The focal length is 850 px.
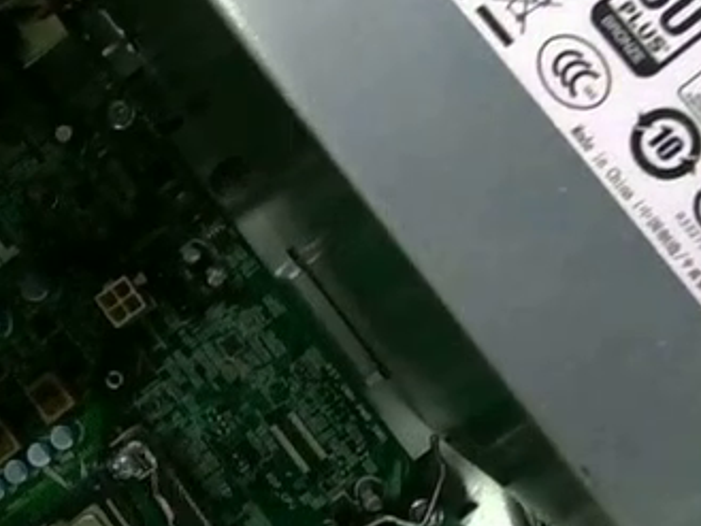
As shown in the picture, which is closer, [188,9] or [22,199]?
[188,9]

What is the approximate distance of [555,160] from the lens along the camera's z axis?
85mm

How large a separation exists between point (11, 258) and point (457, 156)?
0.167 m

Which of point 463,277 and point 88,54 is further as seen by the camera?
point 88,54

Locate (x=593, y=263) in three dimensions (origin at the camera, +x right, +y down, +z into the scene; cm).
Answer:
(2.3, 0.0, 8.4)

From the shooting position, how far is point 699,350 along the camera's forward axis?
3.34 inches

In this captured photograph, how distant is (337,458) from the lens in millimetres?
221

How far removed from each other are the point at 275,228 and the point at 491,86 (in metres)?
0.148

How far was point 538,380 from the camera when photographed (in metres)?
0.083

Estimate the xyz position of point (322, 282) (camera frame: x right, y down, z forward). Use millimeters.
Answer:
(-8, 5, 227)

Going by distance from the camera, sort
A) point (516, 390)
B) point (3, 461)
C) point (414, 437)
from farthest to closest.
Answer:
point (414, 437) → point (3, 461) → point (516, 390)

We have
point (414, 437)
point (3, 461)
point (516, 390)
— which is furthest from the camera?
point (414, 437)

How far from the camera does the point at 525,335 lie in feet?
0.274

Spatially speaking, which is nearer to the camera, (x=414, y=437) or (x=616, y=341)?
(x=616, y=341)

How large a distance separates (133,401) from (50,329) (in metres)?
0.029

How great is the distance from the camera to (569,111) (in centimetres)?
8.5

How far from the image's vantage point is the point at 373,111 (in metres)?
0.084

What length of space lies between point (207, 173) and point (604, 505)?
0.539 feet

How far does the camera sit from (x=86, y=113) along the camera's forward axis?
8.66 inches

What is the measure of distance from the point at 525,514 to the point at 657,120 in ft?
0.556

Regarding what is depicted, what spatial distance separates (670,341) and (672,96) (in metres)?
0.024

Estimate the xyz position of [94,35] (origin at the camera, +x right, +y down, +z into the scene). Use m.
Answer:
(-0.070, -0.062, 0.224)

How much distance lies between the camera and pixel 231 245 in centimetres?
22.3
